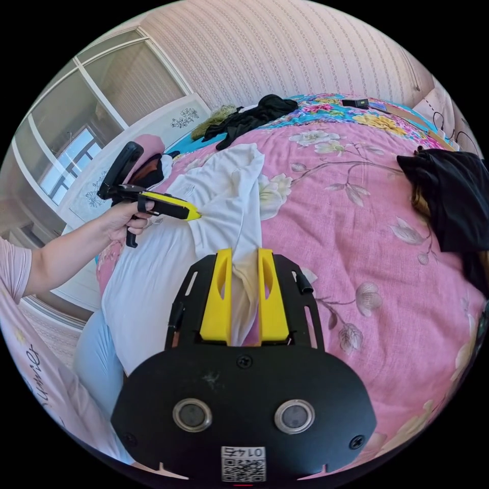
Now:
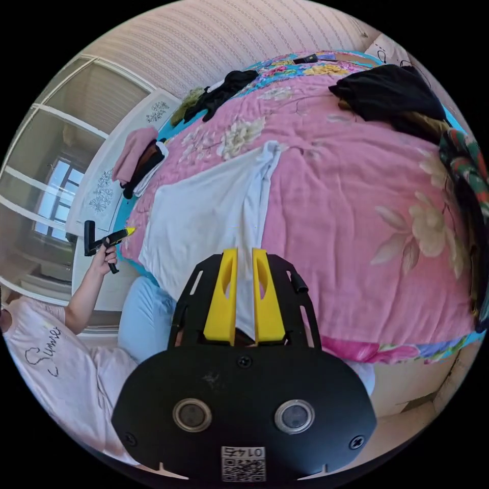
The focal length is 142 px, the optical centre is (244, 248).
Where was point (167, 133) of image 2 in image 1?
[183, 147]
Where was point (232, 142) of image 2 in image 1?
hidden
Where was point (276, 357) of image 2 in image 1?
on the gripper
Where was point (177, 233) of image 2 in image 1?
[130, 318]
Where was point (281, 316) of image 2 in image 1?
on the gripper
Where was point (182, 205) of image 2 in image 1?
[143, 281]
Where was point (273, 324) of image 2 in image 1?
moved
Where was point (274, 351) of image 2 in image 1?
on the gripper
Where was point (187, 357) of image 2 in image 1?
on the gripper
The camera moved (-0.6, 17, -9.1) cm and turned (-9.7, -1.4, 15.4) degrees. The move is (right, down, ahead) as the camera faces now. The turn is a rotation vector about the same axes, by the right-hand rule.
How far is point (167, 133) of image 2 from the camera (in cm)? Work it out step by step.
Match in image 1: (183, 147)
Lens distortion: too large to triangulate
Estimated depth ≈ 77.0 cm
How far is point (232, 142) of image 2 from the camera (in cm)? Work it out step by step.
Match in image 1: hidden, so can't triangulate
Estimated depth ≈ 30.3 cm
